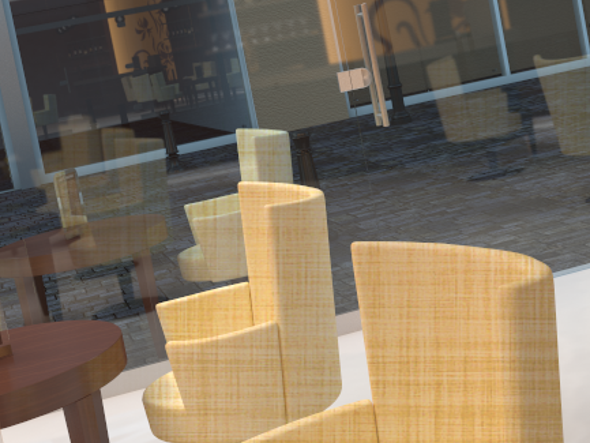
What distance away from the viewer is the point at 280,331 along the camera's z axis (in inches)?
141

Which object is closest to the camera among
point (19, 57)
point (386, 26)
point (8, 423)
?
point (8, 423)

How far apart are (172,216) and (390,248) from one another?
10.2 ft

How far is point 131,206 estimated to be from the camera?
221 inches

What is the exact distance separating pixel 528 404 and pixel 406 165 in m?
3.89

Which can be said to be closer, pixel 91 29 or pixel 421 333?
pixel 421 333

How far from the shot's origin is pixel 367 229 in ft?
19.4

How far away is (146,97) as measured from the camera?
5570 mm

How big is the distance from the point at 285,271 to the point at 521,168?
280cm

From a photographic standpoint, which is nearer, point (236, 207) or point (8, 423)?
point (8, 423)

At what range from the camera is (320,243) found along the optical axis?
3.70 m

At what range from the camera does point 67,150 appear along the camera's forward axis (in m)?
5.51

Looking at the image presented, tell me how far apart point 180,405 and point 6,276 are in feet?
6.80

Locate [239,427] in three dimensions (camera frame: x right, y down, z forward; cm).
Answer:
(-16, 59, 359)

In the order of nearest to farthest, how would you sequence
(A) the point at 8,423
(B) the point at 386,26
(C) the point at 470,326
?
(C) the point at 470,326
(A) the point at 8,423
(B) the point at 386,26

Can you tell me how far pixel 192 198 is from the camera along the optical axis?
5.67 m

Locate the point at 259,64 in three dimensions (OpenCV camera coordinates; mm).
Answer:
(-168, -740, 5680)

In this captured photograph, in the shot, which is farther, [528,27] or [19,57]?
[528,27]

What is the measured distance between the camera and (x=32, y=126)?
17.9ft

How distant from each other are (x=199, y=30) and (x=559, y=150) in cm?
194

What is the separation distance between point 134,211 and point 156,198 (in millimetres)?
117

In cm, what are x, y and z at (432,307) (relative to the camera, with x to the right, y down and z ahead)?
(29, 18, 260)

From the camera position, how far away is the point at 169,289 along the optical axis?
18.7 ft
